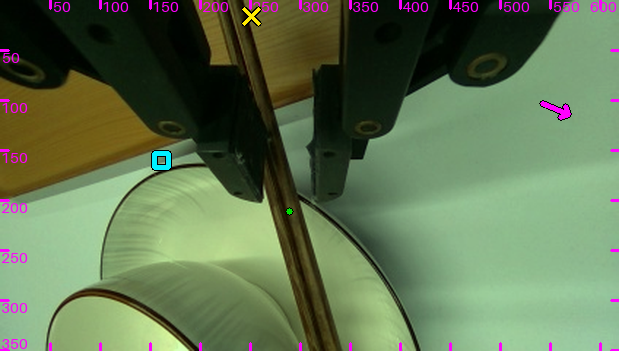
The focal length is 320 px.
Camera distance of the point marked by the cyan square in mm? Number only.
183
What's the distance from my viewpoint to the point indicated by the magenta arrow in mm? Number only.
102
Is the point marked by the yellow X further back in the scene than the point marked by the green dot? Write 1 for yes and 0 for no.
1
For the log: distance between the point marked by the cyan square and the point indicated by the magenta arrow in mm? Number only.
189
